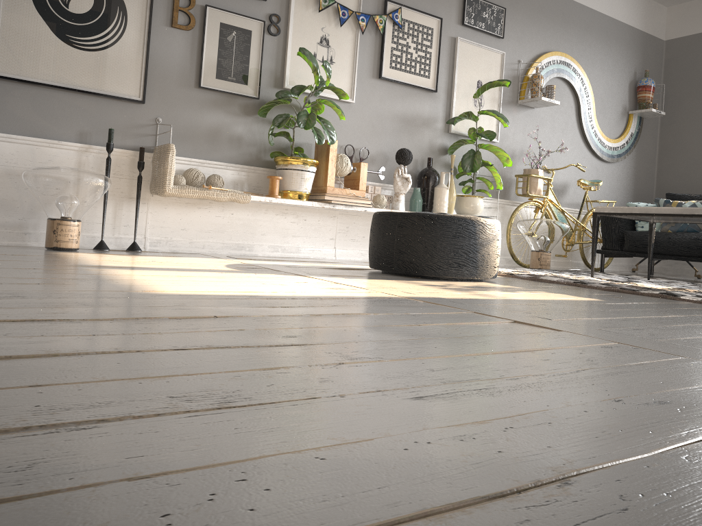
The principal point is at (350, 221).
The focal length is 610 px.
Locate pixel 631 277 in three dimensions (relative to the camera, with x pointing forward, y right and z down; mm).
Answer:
(4581, 2120, 424)

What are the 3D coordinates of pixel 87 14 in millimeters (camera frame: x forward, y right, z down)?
(3449, -1499, -1178)

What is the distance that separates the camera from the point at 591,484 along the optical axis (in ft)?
1.87

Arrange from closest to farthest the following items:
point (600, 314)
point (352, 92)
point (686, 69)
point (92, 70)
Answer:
point (600, 314)
point (92, 70)
point (352, 92)
point (686, 69)

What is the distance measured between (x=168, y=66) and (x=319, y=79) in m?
0.94

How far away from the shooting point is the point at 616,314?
208cm

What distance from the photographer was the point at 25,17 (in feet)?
10.8

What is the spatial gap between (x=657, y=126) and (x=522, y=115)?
2264mm

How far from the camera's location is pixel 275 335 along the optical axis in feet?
3.99

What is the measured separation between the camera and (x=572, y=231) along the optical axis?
570cm

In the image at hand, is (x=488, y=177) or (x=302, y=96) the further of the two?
(x=488, y=177)

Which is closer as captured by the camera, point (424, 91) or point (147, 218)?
point (147, 218)

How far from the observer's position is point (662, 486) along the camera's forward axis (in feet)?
1.90

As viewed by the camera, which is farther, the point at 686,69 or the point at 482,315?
the point at 686,69

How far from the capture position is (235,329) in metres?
1.25

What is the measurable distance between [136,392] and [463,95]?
4690 mm

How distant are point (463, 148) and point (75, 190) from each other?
3.18 metres

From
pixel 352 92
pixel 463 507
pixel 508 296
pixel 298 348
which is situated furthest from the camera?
pixel 352 92

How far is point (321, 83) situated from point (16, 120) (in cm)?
180

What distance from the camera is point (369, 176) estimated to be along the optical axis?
15.1 feet

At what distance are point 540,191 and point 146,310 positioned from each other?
453 centimetres

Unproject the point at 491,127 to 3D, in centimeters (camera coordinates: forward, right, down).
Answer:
(531, 123, -82)

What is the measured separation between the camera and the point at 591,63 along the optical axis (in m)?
6.11
